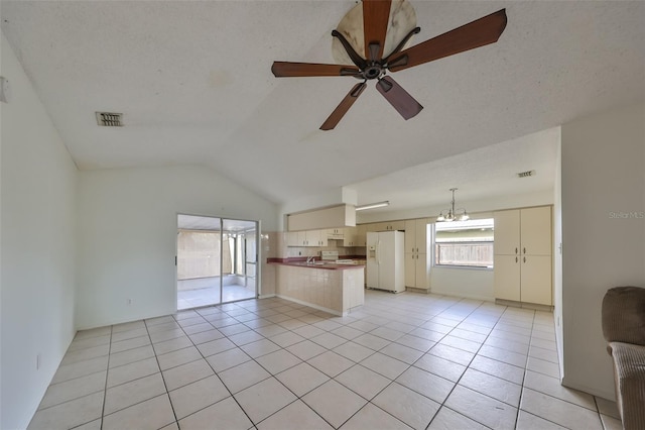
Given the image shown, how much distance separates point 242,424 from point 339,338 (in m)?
1.87

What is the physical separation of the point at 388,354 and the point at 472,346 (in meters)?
1.18

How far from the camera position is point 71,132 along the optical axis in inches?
107

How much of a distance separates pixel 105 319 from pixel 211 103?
4.01 meters

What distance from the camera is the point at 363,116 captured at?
9.26 feet

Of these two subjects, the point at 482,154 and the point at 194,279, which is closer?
the point at 482,154

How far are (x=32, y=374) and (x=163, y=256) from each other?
112 inches

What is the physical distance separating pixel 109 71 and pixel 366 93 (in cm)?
210

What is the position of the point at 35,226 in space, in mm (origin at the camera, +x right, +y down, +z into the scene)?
(-2399, 97, 2082)

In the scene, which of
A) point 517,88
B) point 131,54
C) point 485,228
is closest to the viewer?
point 131,54

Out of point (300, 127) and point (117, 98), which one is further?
point (300, 127)

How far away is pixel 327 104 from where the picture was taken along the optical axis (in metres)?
2.70

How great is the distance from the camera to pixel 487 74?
2.05 metres

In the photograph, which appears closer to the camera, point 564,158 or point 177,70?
point 177,70

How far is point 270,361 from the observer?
9.32 ft

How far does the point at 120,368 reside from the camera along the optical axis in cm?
271

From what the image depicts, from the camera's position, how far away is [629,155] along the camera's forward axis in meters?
2.11

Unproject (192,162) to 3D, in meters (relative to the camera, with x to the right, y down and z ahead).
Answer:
(-2.55, -1.04, 4.89)

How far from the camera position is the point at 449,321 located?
4.27m

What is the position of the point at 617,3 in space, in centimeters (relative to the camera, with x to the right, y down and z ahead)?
(174, -124, 147)

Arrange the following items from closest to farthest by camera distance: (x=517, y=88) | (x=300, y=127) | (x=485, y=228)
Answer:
1. (x=517, y=88)
2. (x=300, y=127)
3. (x=485, y=228)

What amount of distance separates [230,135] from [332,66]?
2.75 m

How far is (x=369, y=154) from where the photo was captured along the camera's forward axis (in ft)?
11.6
